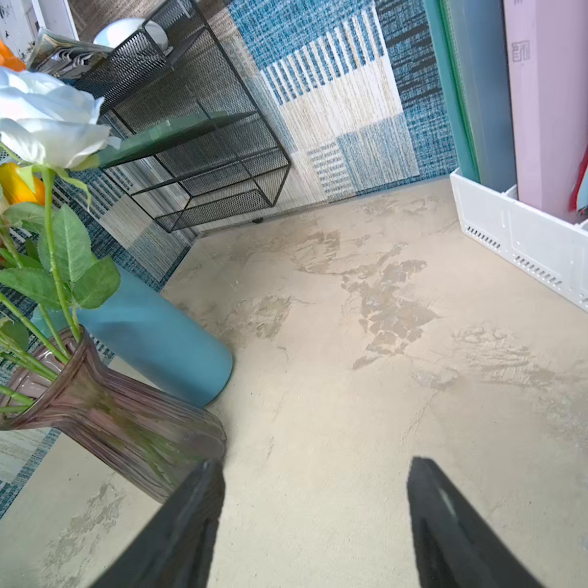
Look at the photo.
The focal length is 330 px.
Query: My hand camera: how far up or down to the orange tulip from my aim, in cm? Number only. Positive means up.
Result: 3.3
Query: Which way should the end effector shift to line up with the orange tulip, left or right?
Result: left
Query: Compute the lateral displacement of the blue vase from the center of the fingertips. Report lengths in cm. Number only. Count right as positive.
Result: -20.3
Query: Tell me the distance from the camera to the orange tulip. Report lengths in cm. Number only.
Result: 30.7
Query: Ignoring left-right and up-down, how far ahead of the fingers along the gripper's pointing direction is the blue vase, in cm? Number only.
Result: 27.7
